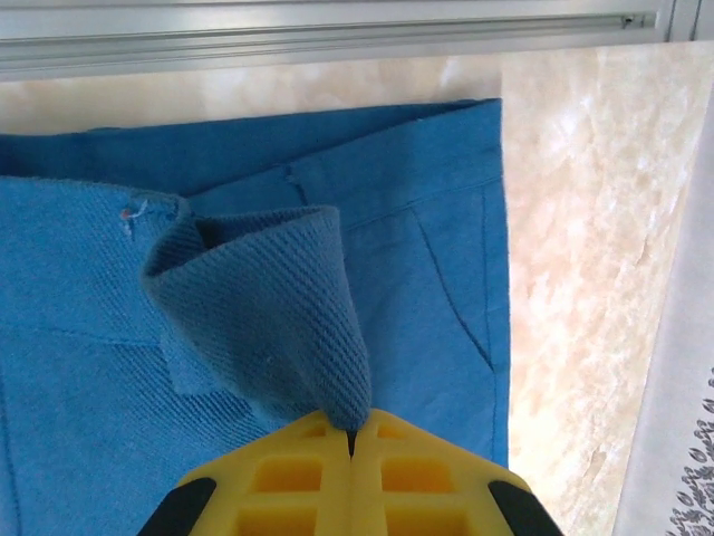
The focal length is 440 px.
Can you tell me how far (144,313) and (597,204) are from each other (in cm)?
28.7

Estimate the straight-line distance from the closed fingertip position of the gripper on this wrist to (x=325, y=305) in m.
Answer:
0.029

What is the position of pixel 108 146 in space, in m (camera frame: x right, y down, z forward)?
(-0.088, -0.046, 0.159)

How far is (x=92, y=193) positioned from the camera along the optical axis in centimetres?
14.0

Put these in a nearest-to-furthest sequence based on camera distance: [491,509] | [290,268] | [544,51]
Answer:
1. [491,509]
2. [290,268]
3. [544,51]

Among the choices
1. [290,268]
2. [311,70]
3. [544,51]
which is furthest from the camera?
[544,51]

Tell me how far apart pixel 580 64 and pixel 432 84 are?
0.105 m

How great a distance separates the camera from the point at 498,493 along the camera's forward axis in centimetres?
6.1

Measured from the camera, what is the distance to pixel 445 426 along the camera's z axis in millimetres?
284

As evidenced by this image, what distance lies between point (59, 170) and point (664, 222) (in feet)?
1.308

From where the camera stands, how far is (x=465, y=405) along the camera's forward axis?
28.6 centimetres

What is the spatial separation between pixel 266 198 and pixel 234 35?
0.210ft

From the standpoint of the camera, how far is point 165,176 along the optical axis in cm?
17.1

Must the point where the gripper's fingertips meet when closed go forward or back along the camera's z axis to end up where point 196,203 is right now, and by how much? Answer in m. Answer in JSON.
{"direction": "forward", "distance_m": 0.083}

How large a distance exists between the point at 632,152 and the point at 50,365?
1.164ft

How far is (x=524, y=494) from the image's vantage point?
62mm

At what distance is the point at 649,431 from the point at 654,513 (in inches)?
4.23

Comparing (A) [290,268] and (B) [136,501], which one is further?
(B) [136,501]

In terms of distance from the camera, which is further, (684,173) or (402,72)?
(684,173)

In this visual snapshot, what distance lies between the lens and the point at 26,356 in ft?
0.536

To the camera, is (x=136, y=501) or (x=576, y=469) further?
(x=576, y=469)

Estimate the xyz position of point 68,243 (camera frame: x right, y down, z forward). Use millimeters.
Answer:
(-96, -9, 148)

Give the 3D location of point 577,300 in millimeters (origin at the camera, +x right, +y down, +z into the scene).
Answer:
(168, 22, 323)

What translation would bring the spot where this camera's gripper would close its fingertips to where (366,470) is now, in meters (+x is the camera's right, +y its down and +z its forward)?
(0.002, -0.004, -0.026)

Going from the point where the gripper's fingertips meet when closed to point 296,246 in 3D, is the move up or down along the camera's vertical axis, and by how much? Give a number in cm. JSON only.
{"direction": "up", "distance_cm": 3.9}

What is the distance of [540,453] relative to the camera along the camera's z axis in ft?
1.208

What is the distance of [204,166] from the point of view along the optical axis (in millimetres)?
176
